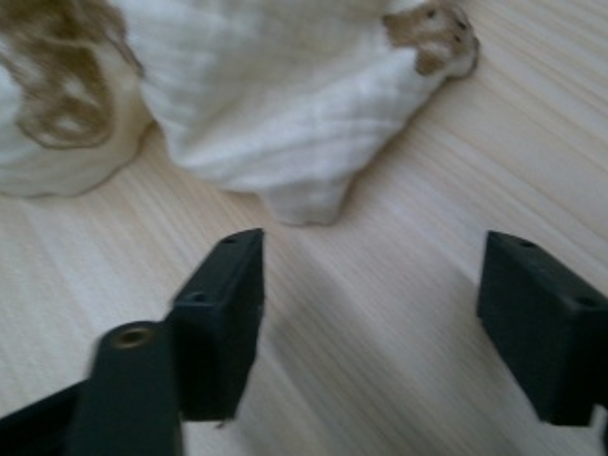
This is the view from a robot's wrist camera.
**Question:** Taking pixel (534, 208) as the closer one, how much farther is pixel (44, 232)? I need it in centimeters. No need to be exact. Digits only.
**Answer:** 2

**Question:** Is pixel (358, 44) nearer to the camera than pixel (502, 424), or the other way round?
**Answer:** pixel (502, 424)

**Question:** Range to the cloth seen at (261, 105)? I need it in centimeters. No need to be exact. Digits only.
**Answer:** 12

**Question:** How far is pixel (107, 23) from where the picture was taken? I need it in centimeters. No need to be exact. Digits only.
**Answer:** 11

